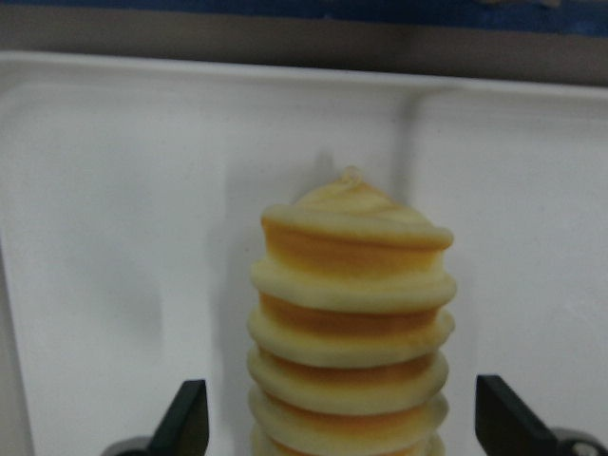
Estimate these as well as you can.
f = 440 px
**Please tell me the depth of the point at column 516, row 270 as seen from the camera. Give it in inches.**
6.3 in.

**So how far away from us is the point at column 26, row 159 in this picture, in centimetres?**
15.4 cm.

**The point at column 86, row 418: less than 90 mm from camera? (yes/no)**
No.

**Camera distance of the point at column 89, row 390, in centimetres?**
18.2 cm.

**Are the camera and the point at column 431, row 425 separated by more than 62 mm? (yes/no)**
Yes.

